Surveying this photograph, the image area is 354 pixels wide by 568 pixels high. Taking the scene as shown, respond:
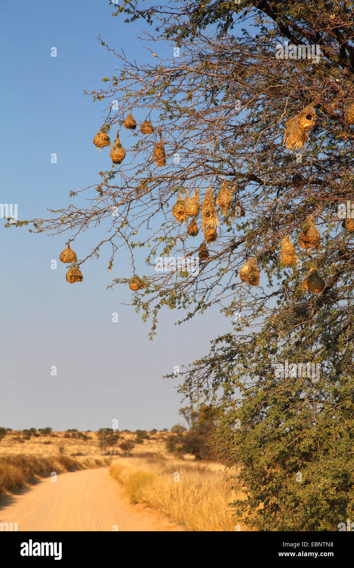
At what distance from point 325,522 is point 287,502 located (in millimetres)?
435

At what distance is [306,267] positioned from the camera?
5461mm

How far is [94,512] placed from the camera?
1211cm

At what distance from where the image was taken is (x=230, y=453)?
5.84 metres

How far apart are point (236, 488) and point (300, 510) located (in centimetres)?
92

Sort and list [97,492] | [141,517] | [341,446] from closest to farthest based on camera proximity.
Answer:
[341,446] → [141,517] → [97,492]

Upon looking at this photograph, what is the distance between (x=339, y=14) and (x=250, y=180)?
2.33 meters

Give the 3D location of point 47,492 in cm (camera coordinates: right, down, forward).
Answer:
(-486, 782, 1680)

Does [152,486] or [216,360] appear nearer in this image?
[216,360]

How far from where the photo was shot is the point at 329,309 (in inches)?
248

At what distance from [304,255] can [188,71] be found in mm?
2855

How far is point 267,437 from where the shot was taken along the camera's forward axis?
18.0 ft

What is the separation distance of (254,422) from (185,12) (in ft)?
20.1

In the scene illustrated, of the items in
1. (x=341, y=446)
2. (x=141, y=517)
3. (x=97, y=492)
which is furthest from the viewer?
(x=97, y=492)

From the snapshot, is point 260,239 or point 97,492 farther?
point 97,492

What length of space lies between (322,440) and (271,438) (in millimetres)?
612

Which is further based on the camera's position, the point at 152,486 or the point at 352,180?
the point at 152,486

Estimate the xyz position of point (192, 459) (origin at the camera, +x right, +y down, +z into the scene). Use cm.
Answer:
(113, 1287, 3294)

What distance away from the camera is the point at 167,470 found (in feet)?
57.8

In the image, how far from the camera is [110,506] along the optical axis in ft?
43.9

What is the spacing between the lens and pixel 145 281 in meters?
5.93

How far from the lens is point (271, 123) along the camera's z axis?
641 centimetres

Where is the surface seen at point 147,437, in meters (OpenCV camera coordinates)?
(-4.10, 21.56, 62.97)
